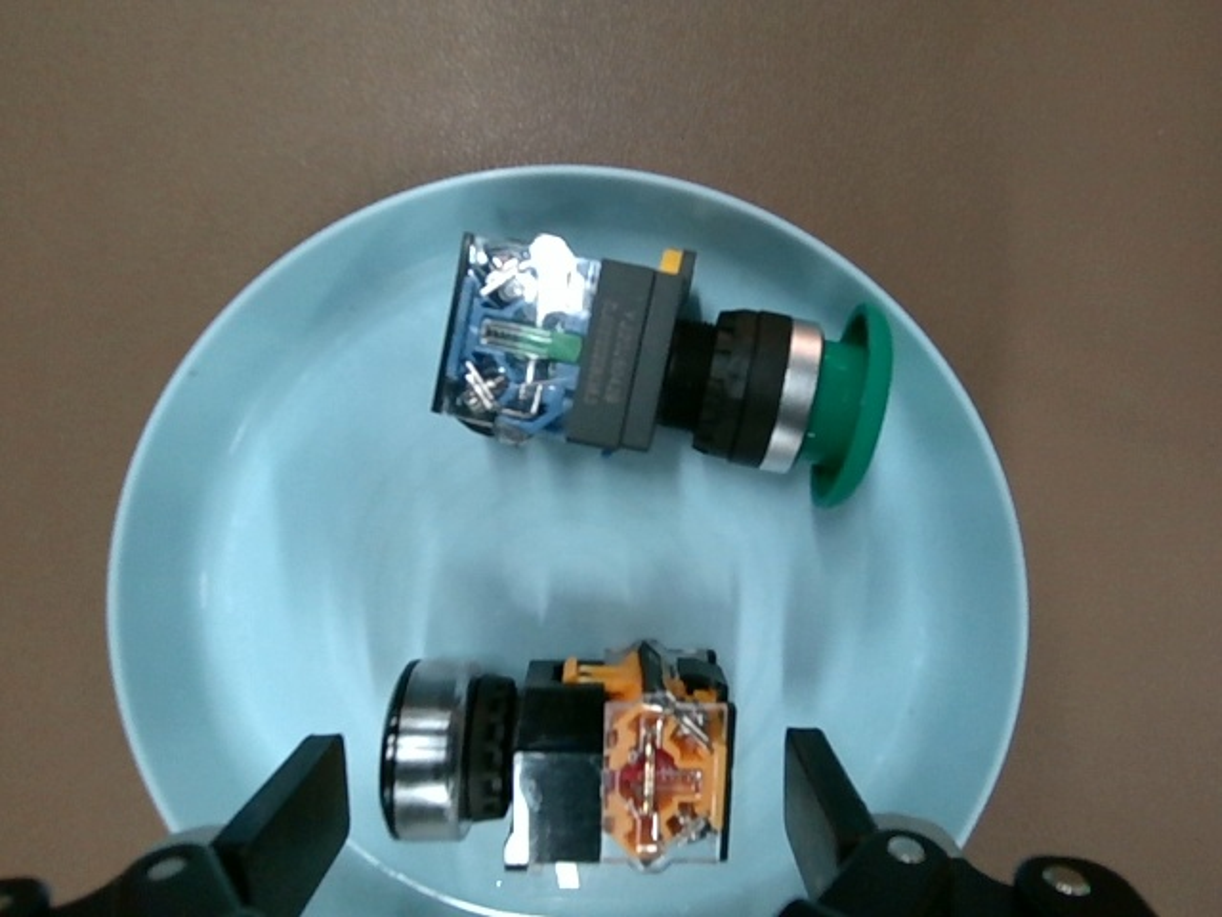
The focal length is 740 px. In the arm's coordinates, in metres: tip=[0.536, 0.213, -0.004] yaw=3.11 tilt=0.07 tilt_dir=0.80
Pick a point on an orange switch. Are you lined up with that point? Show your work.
Orange switch: pixel (573, 774)
Spot straight below the gripper: (570, 746)
Offset right in the picture ≈ 0.004 m
Offset up in the picture ≈ 0.008 m, after correcting for the viewing angle (in raw pixels, the point is below the landing spot)
Picture right, in the arm's axes = (cos(yaw), sin(yaw)) = (cos(3.11), sin(3.11)) = (-1.000, 0.032)
Picture up, in the arm's axes = (-sin(yaw), cos(yaw)) = (-0.032, -1.000)
Move = offset right × picture right + offset up × picture up = 0.004 × (-1.000, 0.032) + 0.008 × (-0.032, -1.000) = (-0.004, -0.008) m
Goal = tip + move = (0.536, 0.213) + (-0.004, -0.008) = (0.532, 0.205) m
Distance to move = √((-0.004)² + (-0.008)²) = 0.009 m
Lined up (within 0.02 m)? 0.009 < 0.02, so yes
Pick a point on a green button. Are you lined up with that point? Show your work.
Green button: pixel (650, 365)
Spot straight below the gripper: (570, 746)
Offset right in the picture ≈ 0.019 m
Offset up in the picture ≈ 0.084 m
Picture right, in the arm's axes = (cos(yaw), sin(yaw)) = (cos(3.11), sin(3.11)) = (-1.000, 0.032)
Picture up, in the arm's axes = (-sin(yaw), cos(yaw)) = (-0.032, -1.000)
Move = offset right × picture right + offset up × picture up = 0.019 × (-1.000, 0.032) + 0.084 × (-0.032, -1.000) = (-0.022, -0.083) m
Goal = tip + move = (0.536, 0.213) + (-0.022, -0.083) = (0.514, 0.130) m
Distance to move = √((-0.022)² + (-0.083)²) = 0.086 m
Lined up (within 0.02 m)? 0.086 ≥ 0.02, so no
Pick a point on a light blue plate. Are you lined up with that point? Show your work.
Light blue plate: pixel (251, 574)
Spot straight below the gripper: (570, 746)
Offset right in the picture ≈ -0.071 m
Offset up in the picture ≈ 0.040 m
Picture right, in the arm's axes = (cos(yaw), sin(yaw)) = (cos(3.11), sin(3.11)) = (-1.000, 0.032)
Picture up, in the arm's axes = (-sin(yaw), cos(yaw)) = (-0.032, -1.000)
Move = offset right × picture right + offset up × picture up = -0.071 × (-1.000, 0.032) + 0.040 × (-0.032, -1.000) = (0.070, -0.042) m
Goal = tip + move = (0.536, 0.213) + (0.070, -0.042) = (0.606, 0.171) m
Distance to move = √(0.070² + (-0.042)²) = 0.082 m
Lined up (within 0.02 m)? 0.082 ≥ 0.02, so no
